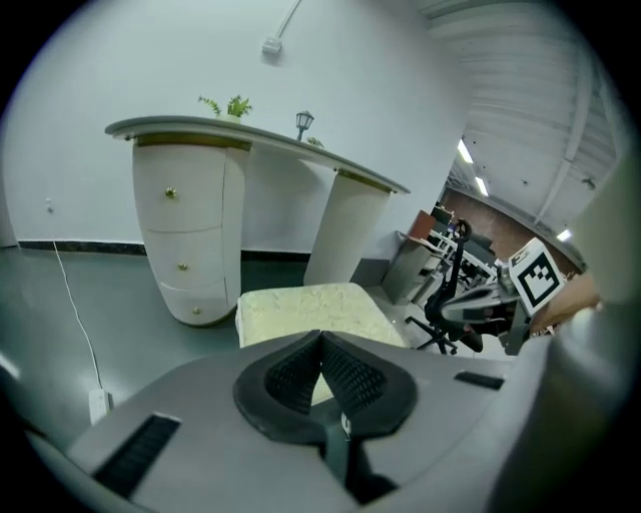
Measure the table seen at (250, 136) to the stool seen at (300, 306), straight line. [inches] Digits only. 16.4
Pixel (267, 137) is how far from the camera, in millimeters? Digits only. 296
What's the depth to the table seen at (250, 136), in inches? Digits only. 10.9
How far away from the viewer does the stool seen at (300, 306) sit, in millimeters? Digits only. 341
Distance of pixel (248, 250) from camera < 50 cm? nope
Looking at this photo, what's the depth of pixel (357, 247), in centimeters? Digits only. 75.6
